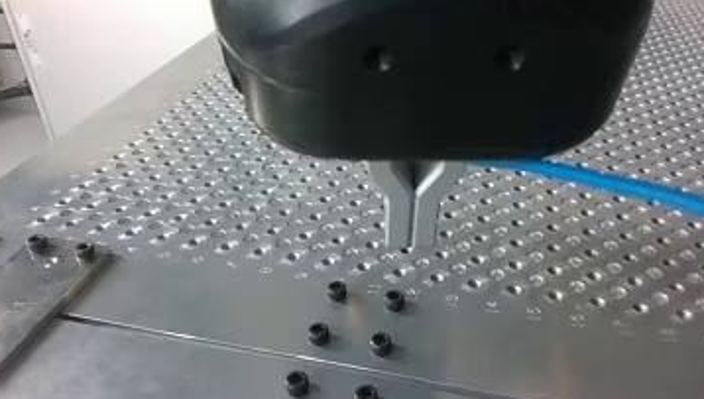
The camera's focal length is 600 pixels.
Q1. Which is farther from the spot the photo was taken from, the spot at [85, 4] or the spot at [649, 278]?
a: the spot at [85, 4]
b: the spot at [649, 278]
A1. a: the spot at [85, 4]

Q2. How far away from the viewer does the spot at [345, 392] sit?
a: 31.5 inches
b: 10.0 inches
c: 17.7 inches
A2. b: 10.0 inches

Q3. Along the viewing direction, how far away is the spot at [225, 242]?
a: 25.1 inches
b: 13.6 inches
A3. b: 13.6 inches

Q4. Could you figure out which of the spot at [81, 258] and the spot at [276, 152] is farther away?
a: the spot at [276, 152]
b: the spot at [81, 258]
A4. a: the spot at [276, 152]

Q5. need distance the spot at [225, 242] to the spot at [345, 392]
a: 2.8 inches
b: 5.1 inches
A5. b: 5.1 inches

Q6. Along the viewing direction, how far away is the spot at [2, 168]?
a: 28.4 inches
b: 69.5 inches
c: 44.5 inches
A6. b: 69.5 inches

